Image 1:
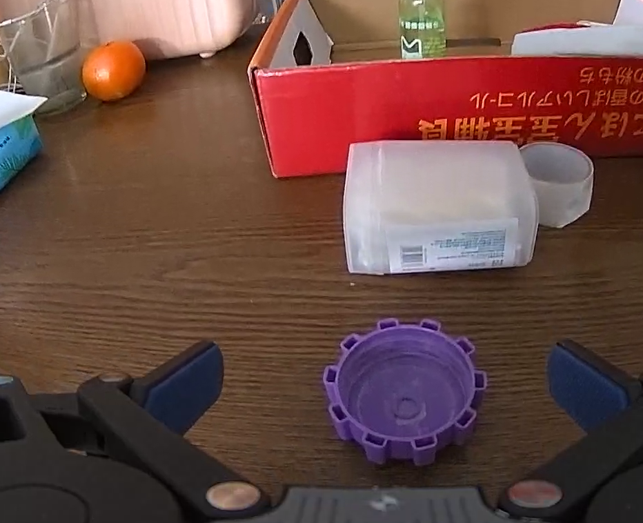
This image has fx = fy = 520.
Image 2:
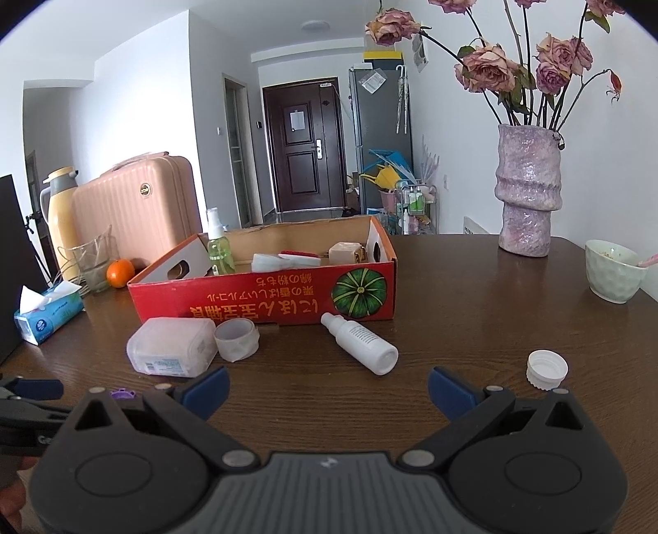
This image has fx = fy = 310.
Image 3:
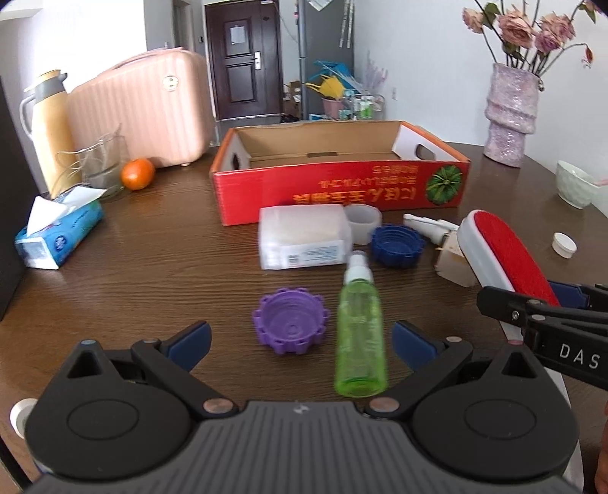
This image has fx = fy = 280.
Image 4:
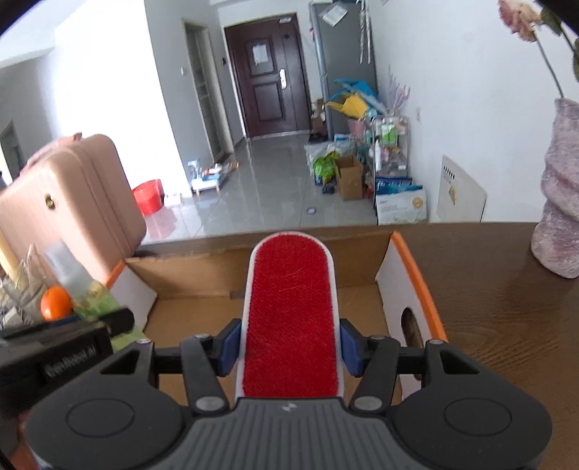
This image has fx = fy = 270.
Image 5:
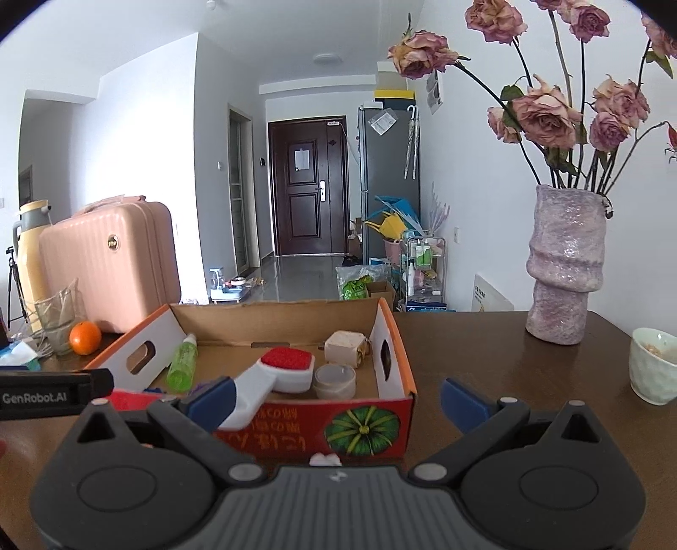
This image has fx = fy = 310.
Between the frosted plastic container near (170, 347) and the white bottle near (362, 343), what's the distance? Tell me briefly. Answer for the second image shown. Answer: ~7.1 inches
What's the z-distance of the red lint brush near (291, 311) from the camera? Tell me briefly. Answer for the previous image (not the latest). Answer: Its depth is about 5.3 inches.
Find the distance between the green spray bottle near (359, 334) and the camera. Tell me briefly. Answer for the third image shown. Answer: Roughly 7.1 inches from the viewpoint.
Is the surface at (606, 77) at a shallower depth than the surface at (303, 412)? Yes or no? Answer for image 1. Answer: No.
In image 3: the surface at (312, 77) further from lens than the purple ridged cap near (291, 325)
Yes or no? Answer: Yes.
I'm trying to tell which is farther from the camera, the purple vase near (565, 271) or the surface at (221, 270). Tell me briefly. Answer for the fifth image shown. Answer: The surface at (221, 270), it's more distant.
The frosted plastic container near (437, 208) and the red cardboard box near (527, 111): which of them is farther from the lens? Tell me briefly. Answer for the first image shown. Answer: The red cardboard box, by depth.
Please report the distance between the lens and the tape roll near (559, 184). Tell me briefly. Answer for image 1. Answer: Maybe 9.0 inches.
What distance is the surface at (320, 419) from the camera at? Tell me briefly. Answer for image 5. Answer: The depth is 8.9 inches.
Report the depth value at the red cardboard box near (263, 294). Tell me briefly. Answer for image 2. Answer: The red cardboard box near (263, 294) sits about 12.8 inches away.
